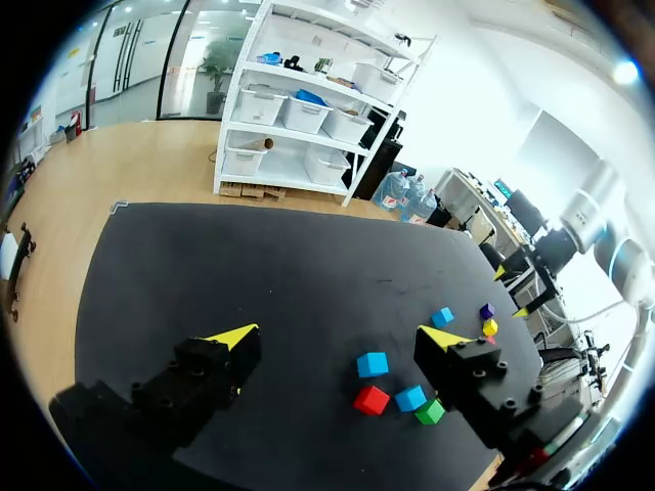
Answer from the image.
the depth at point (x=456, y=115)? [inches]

75.6 in.

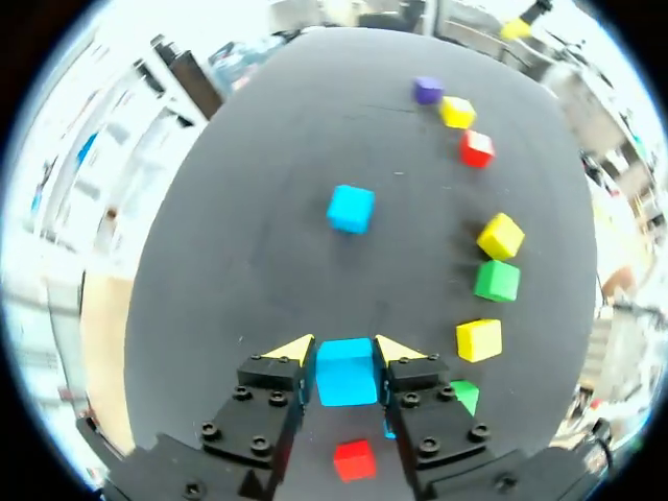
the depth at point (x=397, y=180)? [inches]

8.4 in.

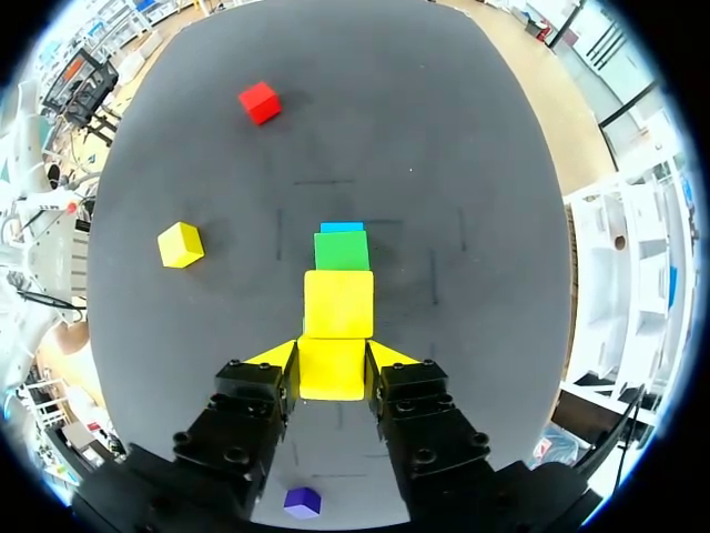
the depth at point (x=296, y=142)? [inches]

7.9 in.

